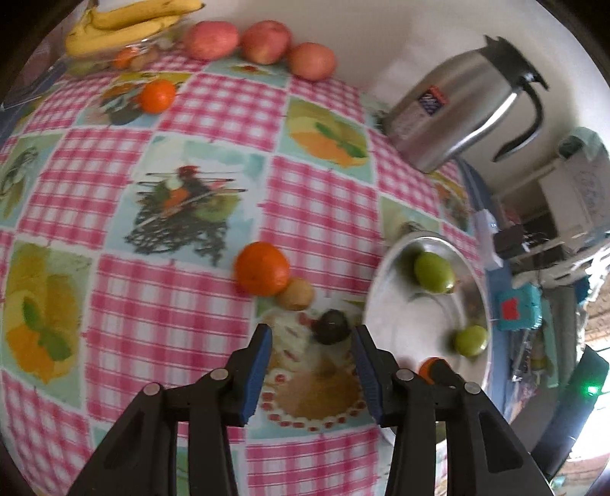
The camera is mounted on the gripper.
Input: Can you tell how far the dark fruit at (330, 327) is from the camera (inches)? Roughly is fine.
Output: 6 in
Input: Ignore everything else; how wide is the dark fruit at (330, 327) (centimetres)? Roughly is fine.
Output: 3 cm
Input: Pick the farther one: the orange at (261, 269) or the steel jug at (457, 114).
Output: the steel jug
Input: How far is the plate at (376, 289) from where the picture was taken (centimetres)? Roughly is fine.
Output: 17 cm
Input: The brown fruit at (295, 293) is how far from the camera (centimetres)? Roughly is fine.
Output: 16 cm
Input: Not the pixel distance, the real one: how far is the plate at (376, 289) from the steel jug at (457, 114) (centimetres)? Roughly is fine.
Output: 26 cm
